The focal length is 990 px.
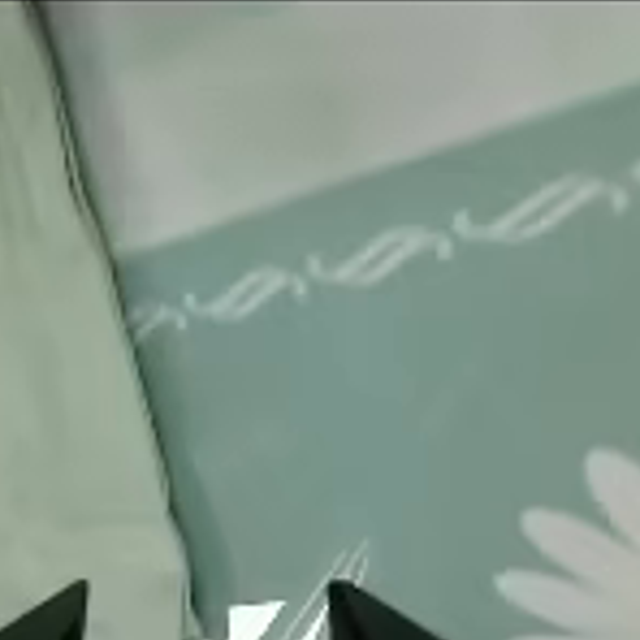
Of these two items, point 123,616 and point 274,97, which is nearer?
point 274,97

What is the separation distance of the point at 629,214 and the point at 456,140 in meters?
0.038

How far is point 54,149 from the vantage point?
0.256 meters

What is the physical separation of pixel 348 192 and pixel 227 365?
0.194 ft

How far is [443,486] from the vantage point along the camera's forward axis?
25.0cm

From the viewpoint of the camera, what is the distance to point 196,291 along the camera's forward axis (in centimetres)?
25.7

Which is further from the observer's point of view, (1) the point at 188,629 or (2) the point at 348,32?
(1) the point at 188,629

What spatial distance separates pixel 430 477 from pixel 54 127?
131mm

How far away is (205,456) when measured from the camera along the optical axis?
27.7 cm

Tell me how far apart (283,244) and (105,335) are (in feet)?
0.208

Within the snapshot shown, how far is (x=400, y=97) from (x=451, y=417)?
7.5 cm

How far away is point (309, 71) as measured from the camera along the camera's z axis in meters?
0.225

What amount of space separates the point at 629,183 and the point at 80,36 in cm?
13.0

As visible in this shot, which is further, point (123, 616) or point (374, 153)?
point (123, 616)

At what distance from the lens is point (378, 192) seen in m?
0.229

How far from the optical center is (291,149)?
23.3cm

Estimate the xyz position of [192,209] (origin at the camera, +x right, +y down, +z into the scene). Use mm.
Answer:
(-32, -27, 248)

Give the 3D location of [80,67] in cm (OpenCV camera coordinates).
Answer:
(-5.9, -6.2, 24.5)

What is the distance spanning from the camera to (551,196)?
0.711 feet

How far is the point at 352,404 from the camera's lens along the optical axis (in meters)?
0.252

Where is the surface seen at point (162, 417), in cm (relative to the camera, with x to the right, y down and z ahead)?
(-4.5, 2.7, 27.7)
